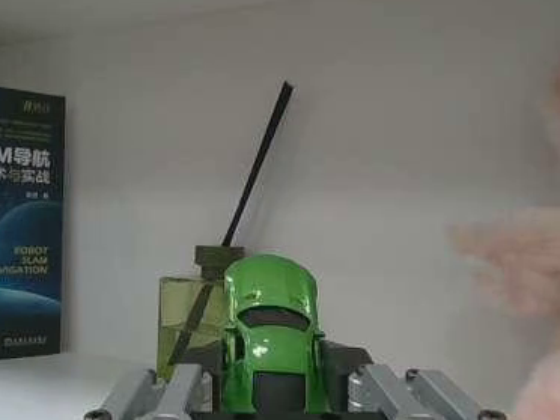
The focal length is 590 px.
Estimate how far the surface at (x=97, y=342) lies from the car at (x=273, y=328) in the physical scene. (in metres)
approximately 0.354 m
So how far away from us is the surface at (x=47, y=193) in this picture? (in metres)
approximately 0.568 m
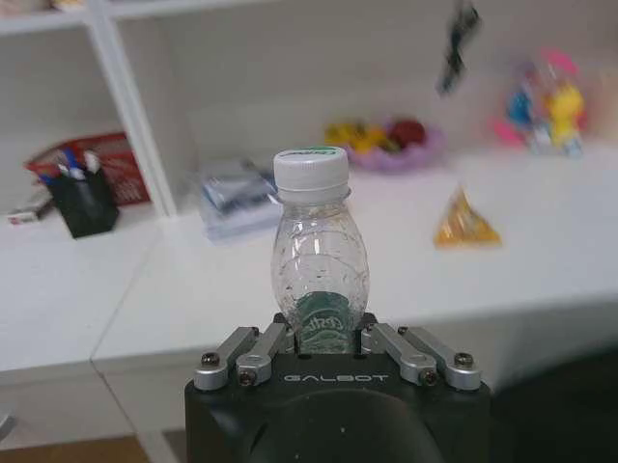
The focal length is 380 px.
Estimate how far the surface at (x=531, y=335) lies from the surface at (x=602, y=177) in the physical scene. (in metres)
approximately 0.375 m
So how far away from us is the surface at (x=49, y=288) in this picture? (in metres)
approximately 0.545 m
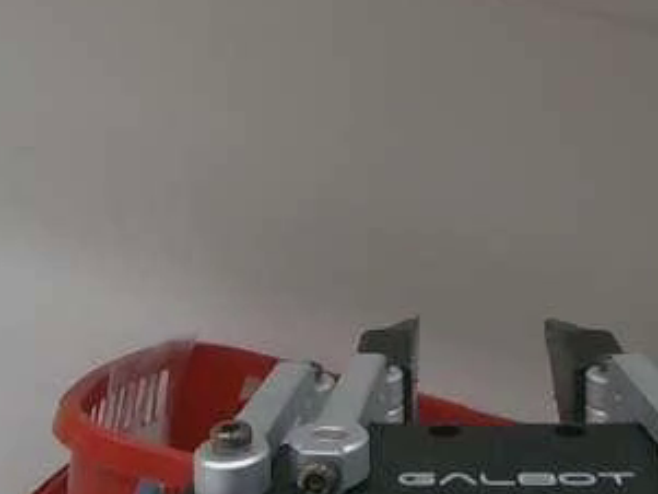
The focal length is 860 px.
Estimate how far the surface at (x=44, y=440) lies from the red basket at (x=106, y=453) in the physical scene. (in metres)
approximately 0.203 m
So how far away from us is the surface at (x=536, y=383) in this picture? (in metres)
approximately 0.432 m
